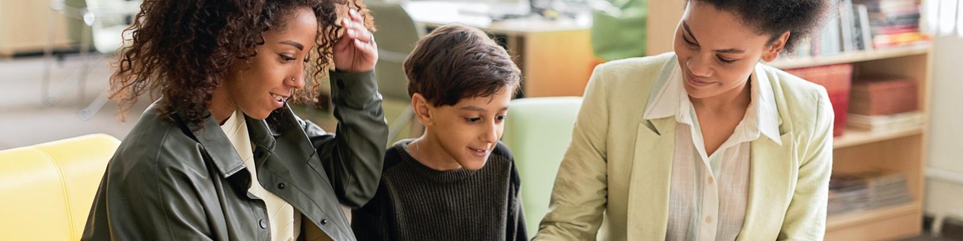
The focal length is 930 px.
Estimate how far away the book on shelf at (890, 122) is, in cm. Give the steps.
Endpoints: (846, 123), (925, 120)
Real size ≈ 29.5 cm
Size in the image = √((925 - 846)² + (123 - 120)²) = 79 px
Distance = focal length × real size / size in the image = 930 × 29.5 / 79 = 347.3 cm
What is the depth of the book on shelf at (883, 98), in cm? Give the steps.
Endpoints: (849, 96), (919, 96)
Real size ≈ 26.0 cm
Size in the image = 919 - 849 = 70 px
Distance = focal length × real size / size in the image = 930 × 26.0 / 70 = 345.4 cm
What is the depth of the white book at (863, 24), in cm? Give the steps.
Endpoints: (860, 4), (868, 50)
Real size ≈ 16.9 cm
Size in the image = √((868 - 860)² + (50 - 4)²) = 47 px
Distance = focal length × real size / size in the image = 930 × 16.9 / 47 = 334.4 cm
